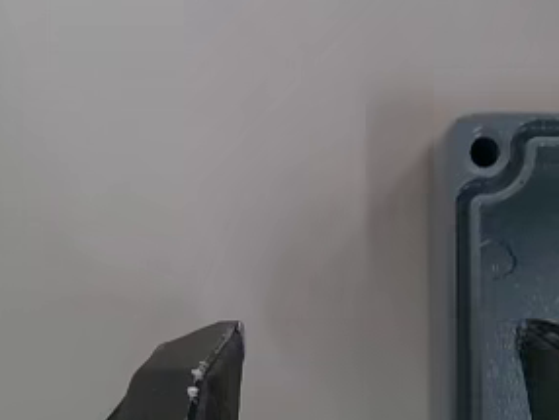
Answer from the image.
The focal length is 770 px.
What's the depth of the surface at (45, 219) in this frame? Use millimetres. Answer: 123 mm
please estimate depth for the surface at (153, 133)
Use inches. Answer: 4.9 in
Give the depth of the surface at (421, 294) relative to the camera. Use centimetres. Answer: 11.8 cm
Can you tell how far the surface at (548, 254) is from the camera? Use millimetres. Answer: 117 mm
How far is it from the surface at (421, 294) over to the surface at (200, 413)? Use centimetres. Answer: 5.5 cm
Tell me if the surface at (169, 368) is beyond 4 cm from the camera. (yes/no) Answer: yes
